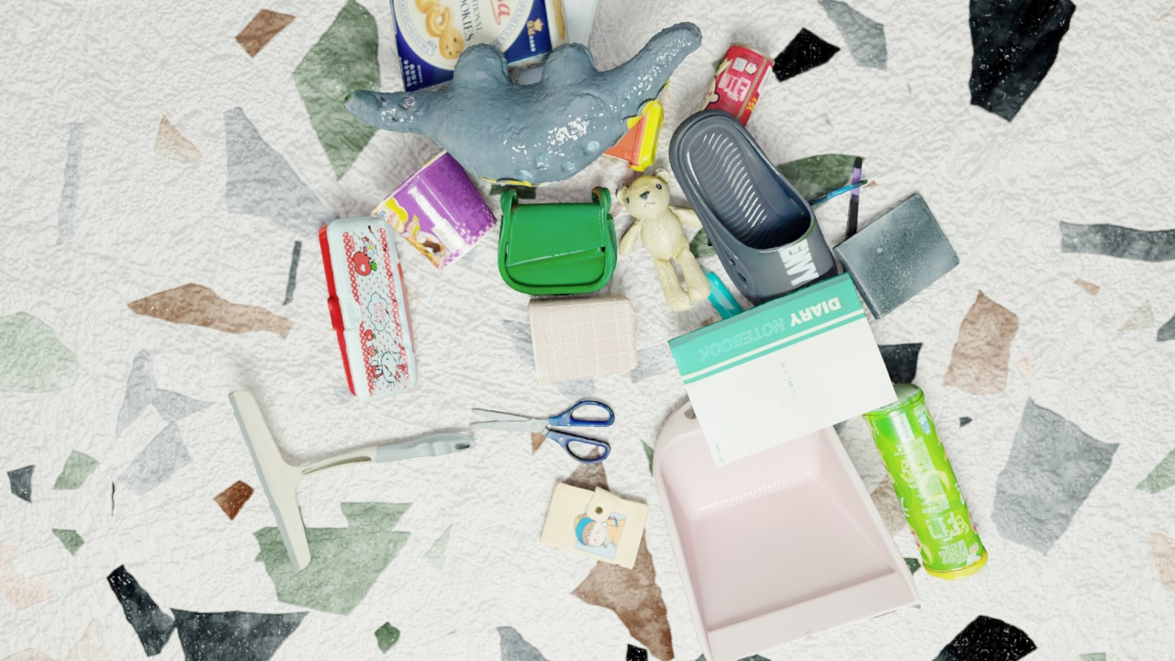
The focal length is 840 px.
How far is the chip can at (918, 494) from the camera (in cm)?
95.2
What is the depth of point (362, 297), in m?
0.882
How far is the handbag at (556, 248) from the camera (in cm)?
92.7
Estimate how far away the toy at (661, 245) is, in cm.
92.5
